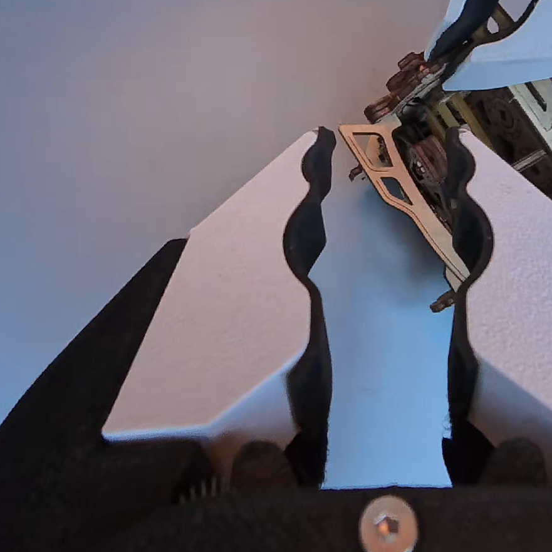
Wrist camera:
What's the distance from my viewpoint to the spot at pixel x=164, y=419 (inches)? About 2.9 inches.
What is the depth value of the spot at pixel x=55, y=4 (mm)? About 207 millimetres.
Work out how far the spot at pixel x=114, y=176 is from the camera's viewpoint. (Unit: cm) About 20.5 centimetres.
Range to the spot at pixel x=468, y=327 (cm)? About 7.4 centimetres.
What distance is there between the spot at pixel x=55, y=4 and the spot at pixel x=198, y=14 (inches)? About 2.1 inches.
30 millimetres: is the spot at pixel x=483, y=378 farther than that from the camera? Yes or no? Yes.
